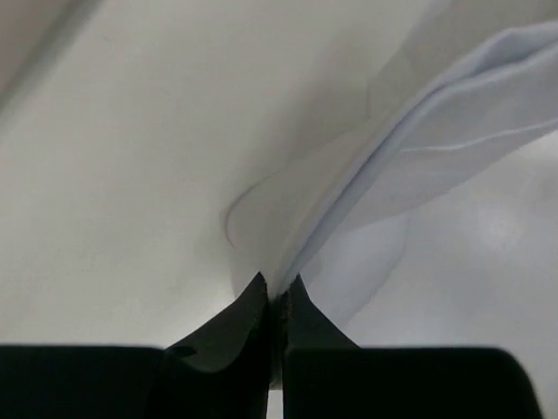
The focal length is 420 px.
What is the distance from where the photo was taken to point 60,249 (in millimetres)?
409

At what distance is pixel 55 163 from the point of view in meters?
0.41

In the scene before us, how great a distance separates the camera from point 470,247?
422 mm

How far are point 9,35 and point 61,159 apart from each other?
0.12 meters

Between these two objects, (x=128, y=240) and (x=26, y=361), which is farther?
(x=128, y=240)

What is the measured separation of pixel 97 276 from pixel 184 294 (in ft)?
0.28

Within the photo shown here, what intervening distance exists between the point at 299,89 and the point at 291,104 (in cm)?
1.8

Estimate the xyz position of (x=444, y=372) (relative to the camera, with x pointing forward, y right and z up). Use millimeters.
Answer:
(32, 13, -13)

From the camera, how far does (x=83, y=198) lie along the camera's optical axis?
1.351ft

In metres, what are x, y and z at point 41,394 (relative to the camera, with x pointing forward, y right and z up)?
(0.032, -0.018, -0.014)

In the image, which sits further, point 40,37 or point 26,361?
point 40,37

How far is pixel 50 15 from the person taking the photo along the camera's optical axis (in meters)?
0.42

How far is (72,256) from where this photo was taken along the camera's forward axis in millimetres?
409

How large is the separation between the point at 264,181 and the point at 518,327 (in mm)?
303

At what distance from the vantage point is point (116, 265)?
410 millimetres

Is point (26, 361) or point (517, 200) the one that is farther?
point (517, 200)

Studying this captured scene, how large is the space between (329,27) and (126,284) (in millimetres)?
325

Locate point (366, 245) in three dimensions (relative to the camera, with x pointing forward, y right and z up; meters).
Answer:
(0.411, 0.086, -0.035)

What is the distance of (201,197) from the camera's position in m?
0.42

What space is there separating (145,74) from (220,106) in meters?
0.08

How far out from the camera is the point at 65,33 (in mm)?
418
